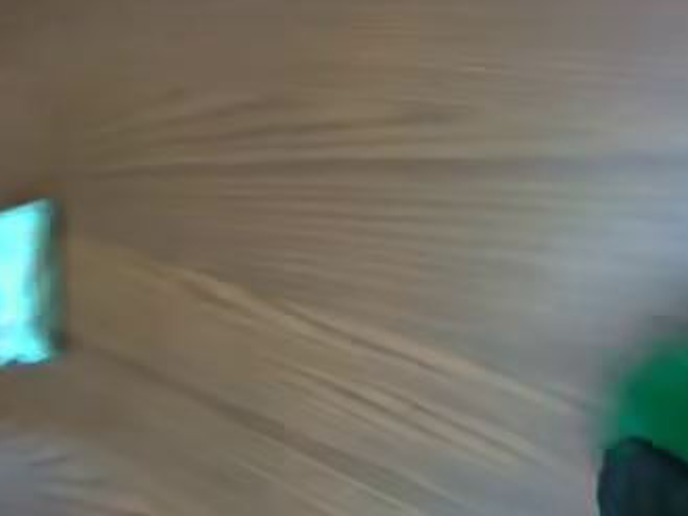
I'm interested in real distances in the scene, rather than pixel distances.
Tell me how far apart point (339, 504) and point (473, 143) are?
0.21 meters

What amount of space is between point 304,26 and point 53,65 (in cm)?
24.0

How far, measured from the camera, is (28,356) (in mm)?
511

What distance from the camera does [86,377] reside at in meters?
0.49

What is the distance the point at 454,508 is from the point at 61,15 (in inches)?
17.81

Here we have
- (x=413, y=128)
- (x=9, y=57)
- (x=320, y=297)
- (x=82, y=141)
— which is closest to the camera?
(x=413, y=128)

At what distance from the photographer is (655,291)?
1.004 feet

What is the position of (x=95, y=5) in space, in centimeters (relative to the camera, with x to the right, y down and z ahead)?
(-18.9, -19.3, 49.1)

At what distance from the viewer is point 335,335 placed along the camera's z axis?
1.262 ft

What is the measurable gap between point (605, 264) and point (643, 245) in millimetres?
17

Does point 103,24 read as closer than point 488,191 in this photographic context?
No

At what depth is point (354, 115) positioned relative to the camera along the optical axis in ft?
1.24

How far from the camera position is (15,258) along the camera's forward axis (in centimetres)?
48.9

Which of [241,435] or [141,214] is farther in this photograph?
[141,214]

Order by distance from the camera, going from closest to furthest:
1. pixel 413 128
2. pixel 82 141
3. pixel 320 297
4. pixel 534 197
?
pixel 534 197, pixel 413 128, pixel 320 297, pixel 82 141

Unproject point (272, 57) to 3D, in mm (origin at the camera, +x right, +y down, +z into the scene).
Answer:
(-44, -123, 408)

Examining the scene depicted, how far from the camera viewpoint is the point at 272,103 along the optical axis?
0.41m

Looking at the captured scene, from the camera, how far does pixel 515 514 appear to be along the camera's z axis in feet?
1.10

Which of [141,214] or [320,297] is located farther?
[141,214]

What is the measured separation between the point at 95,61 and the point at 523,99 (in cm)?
32.4

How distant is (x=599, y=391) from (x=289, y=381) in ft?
0.55

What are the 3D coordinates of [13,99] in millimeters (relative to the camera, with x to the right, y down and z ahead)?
(-279, -134, 542)

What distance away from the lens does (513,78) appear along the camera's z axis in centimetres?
33.6
